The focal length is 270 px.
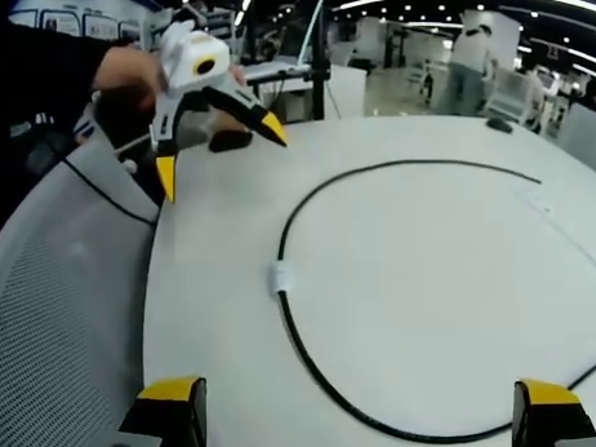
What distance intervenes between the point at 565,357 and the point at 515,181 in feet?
1.255

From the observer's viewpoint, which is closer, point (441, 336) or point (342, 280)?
point (441, 336)

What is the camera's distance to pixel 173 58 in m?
0.242

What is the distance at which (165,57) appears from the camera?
9.59 inches

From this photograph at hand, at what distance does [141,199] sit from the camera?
0.377 m

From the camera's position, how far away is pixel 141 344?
23.2 cm

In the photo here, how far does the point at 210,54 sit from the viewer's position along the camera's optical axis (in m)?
0.249

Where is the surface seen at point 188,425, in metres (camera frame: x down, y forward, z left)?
(0.062, 0.065, 0.039)

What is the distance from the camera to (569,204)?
0.338 m

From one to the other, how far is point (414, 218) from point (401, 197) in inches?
2.08

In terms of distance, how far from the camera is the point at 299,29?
603mm

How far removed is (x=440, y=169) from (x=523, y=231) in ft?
0.629

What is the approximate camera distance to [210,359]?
0.203 meters

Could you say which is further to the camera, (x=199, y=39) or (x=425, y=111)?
(x=425, y=111)

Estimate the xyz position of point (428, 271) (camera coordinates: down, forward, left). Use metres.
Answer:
(0.049, 0.255, -0.134)

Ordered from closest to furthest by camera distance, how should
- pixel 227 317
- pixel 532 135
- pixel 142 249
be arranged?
pixel 227 317 < pixel 142 249 < pixel 532 135

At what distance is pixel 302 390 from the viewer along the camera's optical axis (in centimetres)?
17.6

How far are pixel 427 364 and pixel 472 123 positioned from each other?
2.770ft

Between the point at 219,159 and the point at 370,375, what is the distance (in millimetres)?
478

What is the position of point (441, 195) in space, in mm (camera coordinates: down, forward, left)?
(-46, 369, -214)

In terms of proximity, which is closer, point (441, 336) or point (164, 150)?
point (441, 336)

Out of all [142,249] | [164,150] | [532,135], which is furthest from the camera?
[532,135]

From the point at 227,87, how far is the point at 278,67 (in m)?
0.361
